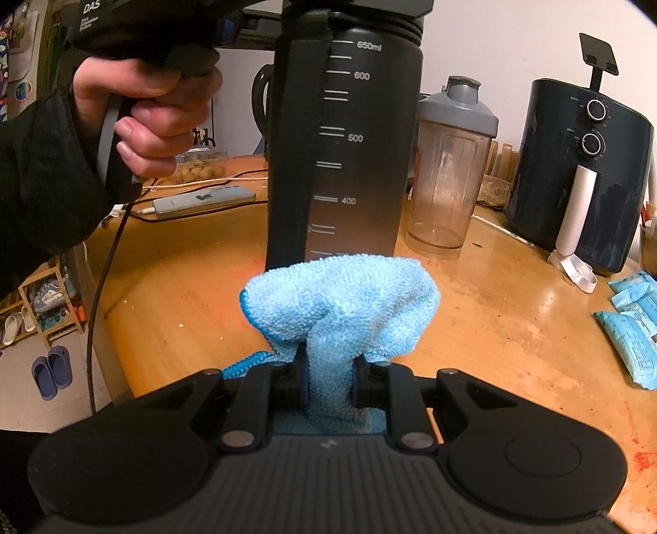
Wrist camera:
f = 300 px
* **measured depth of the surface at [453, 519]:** 3 cm
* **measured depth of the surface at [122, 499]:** 3 cm
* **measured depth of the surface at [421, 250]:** 34 cm
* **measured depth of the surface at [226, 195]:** 45 cm
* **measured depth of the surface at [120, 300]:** 23 cm
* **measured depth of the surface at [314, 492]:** 4 cm
